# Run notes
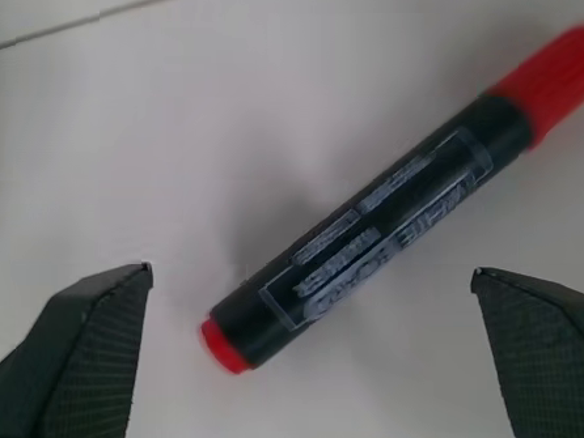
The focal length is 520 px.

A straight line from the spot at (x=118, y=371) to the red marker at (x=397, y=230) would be 3 inches long.
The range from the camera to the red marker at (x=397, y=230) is 5 inches.
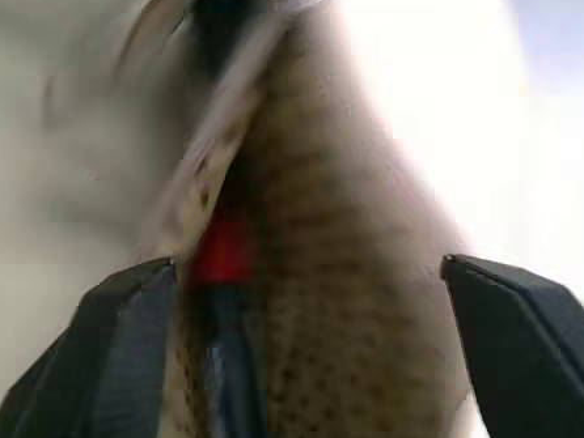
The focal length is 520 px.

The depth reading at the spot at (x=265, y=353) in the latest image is 6 inches.
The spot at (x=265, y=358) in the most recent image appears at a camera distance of 6 inches.
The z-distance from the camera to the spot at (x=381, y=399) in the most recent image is 5 inches.
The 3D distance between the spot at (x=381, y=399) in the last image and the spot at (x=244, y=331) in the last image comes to 2 inches.
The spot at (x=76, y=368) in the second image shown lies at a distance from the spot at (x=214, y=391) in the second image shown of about 4 inches.
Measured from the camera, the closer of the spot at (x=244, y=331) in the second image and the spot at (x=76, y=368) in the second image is the spot at (x=76, y=368) in the second image.
